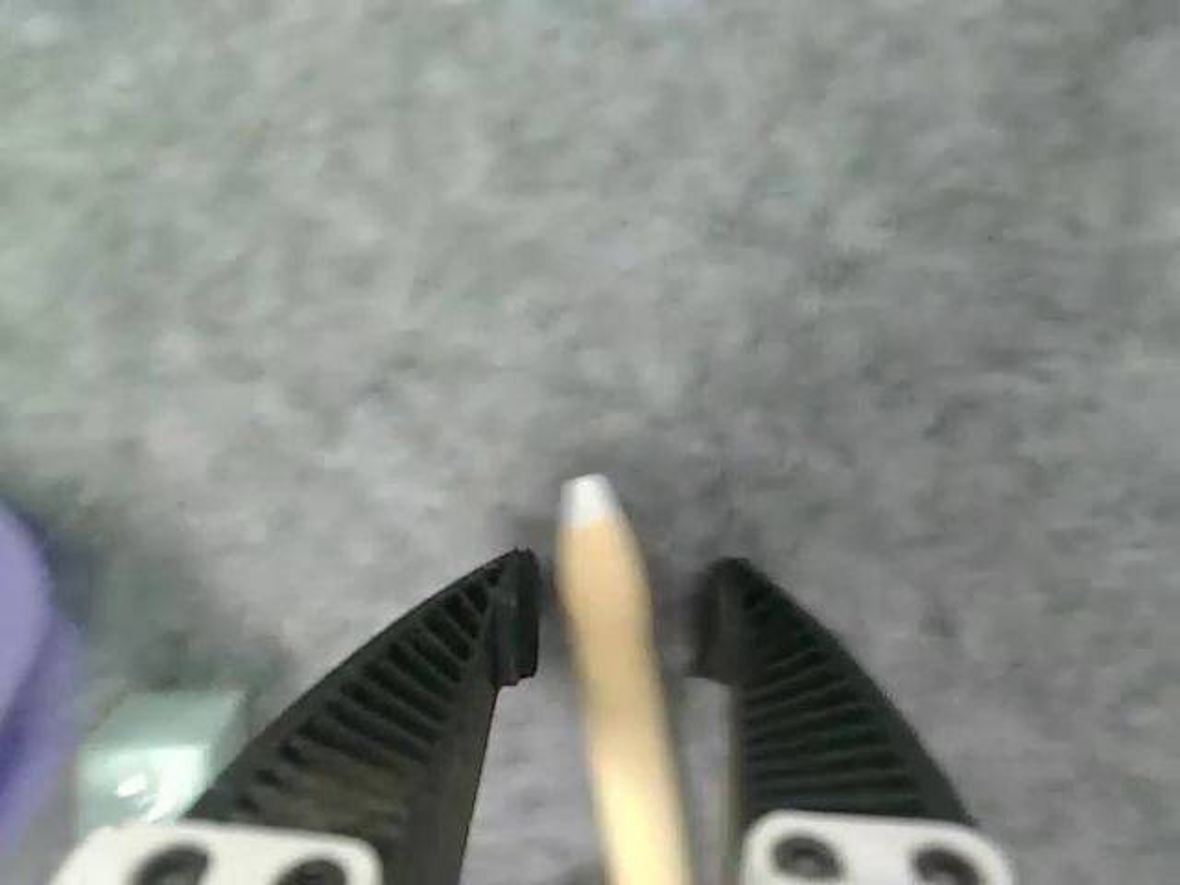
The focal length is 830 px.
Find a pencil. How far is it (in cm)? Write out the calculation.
Position in the image: (618, 721)
Edge pixels: (577, 690), (659, 676)
Apparent size = sqrt((659 - 577)^2 + (690 - 676)^2) = 83 px
Physical size ≈ 1.2 cm
Depth = focal length * physical size / apparent size = 830 * 1.2 / 83 = 12.0 cm
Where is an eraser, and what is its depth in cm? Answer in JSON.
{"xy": [168, 756], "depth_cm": 10.4}
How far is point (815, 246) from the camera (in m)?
0.118
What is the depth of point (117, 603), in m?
0.119
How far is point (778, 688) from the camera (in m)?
0.105
